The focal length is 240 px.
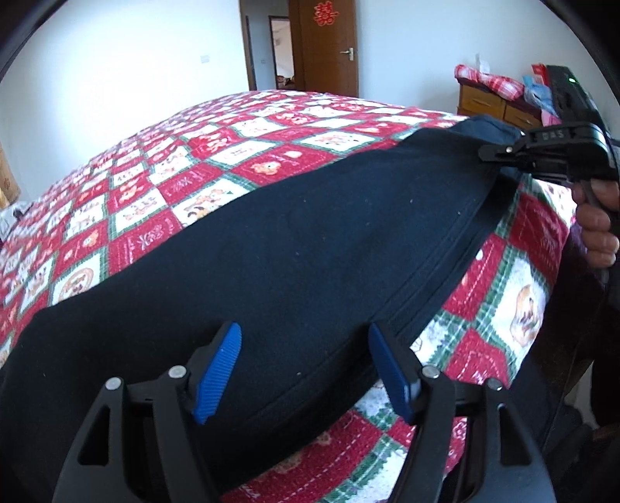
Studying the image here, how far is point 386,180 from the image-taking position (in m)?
0.170

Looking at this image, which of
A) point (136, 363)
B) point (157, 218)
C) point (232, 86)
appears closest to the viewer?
point (136, 363)

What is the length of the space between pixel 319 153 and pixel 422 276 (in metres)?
0.193

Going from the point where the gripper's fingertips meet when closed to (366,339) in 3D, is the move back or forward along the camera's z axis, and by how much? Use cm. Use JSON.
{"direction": "back", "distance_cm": 2.0}

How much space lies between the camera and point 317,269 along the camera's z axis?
0.424 feet

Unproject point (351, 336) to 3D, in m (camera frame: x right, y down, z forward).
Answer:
(0.023, 0.035, 0.110)

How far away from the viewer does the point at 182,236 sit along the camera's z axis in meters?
0.158

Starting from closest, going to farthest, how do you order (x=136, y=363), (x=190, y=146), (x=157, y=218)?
(x=136, y=363) → (x=157, y=218) → (x=190, y=146)

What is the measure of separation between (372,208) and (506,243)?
0.123 metres

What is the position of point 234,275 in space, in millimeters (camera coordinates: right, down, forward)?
(-39, 6, 131)

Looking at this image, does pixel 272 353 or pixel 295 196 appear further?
pixel 295 196

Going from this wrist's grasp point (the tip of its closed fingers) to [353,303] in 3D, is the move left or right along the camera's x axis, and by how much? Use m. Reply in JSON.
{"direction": "right", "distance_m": 0.026}

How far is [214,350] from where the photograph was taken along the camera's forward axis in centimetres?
8.6

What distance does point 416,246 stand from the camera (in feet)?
0.442

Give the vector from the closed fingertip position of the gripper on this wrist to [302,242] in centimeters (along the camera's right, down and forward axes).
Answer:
(0.0, -4.8, 1.2)

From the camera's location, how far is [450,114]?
1.193ft

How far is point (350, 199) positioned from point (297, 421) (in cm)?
14.2

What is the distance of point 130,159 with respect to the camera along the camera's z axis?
44.9 centimetres

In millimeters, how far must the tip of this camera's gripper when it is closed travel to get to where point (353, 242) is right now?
57

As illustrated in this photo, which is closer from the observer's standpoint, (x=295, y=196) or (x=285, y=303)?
(x=285, y=303)

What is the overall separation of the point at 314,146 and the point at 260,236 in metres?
0.186

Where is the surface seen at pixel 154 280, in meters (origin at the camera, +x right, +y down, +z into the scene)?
(-0.096, 0.011, 0.132)

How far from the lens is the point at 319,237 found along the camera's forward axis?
0.469 feet

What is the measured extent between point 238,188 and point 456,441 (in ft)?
0.878

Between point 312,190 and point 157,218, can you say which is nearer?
point 312,190

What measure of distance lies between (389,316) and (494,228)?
13.0 cm

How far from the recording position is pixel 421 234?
13.9cm
